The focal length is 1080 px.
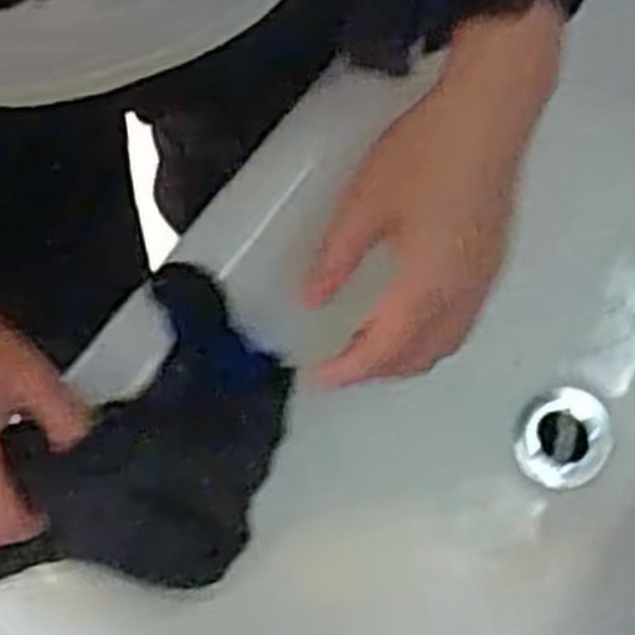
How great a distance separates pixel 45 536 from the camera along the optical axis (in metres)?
0.51

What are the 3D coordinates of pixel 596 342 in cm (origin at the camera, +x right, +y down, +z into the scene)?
(17.1, 1.5, 65.6)

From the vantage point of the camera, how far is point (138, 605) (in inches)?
23.69

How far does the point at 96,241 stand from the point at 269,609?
0.801 ft

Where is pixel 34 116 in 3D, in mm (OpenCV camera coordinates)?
(-136, -97, 519)

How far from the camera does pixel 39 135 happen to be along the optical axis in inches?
20.55

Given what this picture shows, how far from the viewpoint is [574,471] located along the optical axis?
0.67 m

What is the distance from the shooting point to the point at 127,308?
54.4 centimetres

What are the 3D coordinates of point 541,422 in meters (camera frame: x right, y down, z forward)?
(0.138, 0.064, 0.666)

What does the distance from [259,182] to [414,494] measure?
224mm

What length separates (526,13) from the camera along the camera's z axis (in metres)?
0.40

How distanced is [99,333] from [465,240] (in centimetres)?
20.5

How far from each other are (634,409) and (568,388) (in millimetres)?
41

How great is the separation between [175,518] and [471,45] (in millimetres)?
279

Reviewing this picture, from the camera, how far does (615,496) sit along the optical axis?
65.2cm

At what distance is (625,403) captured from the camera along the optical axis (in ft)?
2.15

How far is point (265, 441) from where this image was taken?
569 millimetres

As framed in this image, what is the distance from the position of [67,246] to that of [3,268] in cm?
3.3
